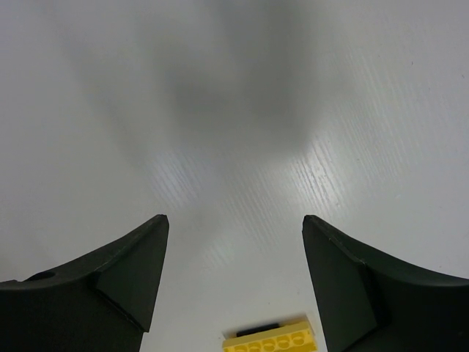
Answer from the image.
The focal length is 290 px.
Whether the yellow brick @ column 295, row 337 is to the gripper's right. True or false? true
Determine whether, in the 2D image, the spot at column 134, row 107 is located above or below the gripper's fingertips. above
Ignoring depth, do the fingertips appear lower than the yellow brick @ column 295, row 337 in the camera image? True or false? false
